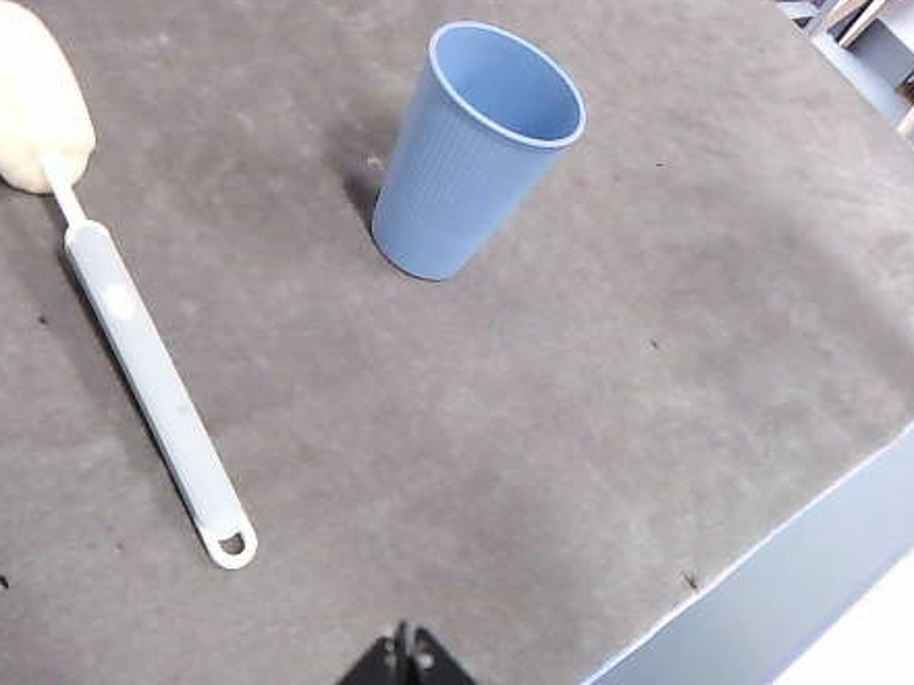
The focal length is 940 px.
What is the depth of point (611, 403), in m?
0.523
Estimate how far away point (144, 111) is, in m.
0.487
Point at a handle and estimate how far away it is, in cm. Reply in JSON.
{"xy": [221, 522], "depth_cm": 37.3}
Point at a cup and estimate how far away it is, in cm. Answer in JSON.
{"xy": [447, 169], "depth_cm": 43.2}
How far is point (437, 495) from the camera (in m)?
0.437
